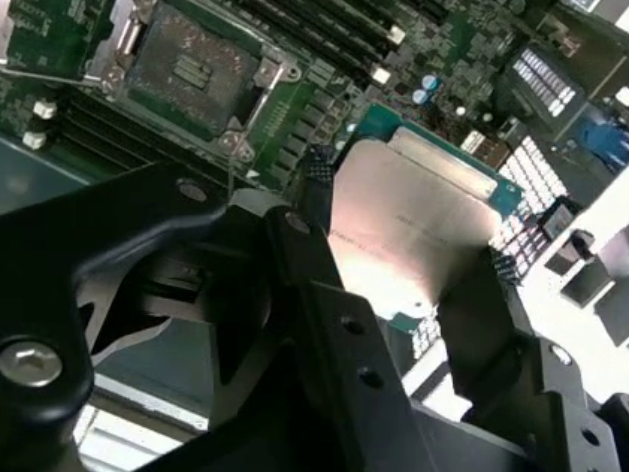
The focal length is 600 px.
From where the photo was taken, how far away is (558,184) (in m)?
0.249

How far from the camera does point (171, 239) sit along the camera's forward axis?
0.097 m

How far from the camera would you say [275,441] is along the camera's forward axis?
0.070 metres

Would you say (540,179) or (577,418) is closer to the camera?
(577,418)

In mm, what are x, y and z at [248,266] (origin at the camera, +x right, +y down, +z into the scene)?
(-11, 5, 106)

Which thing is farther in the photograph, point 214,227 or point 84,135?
point 84,135

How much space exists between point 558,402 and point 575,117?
0.162 m

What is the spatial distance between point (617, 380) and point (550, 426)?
42.7cm

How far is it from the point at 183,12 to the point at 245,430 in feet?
0.953

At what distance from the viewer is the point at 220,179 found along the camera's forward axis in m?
0.367

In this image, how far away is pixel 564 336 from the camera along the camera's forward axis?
435 millimetres

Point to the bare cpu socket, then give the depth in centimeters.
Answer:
(194, 66), 33.3 centimeters

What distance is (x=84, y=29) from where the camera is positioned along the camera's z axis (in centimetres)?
32.9

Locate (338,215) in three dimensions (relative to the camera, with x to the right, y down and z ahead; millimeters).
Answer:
(6, -5, 145)

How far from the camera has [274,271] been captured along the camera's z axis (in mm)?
99

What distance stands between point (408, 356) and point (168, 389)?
0.385 feet

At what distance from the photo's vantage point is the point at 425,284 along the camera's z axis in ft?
0.503

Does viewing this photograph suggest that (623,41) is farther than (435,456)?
Yes
